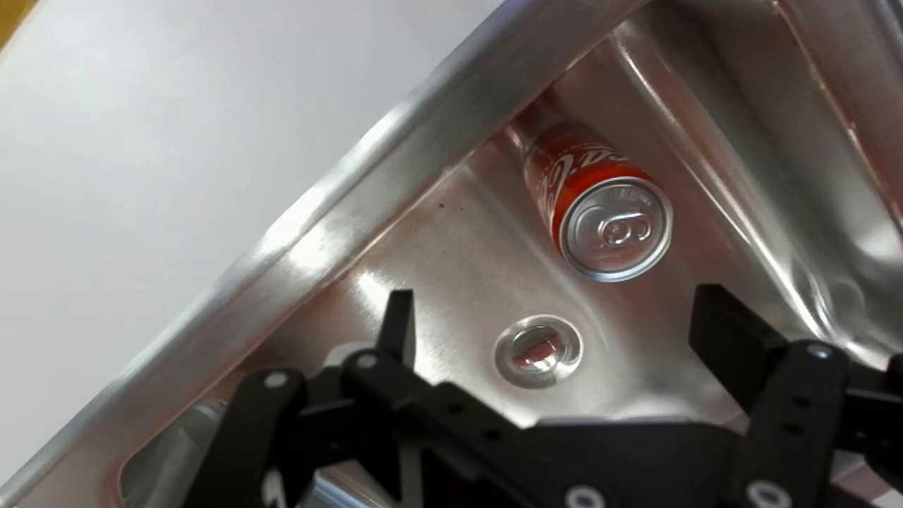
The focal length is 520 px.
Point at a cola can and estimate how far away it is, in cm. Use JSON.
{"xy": [603, 203], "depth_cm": 23.6}
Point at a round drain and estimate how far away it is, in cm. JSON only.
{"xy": [537, 348], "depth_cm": 39.7}
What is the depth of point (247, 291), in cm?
23.0
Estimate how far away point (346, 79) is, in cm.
19.9
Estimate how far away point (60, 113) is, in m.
0.200
